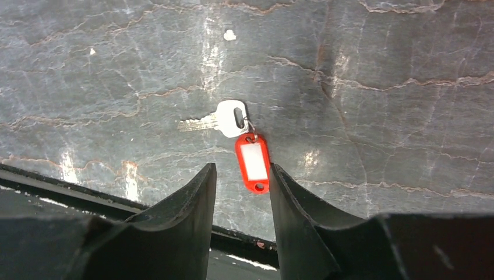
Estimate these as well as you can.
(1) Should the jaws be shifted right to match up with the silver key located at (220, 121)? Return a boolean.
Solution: False
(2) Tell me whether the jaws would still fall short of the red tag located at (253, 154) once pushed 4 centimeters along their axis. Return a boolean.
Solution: False
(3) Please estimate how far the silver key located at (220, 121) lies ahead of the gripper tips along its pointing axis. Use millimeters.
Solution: ~38 millimeters.
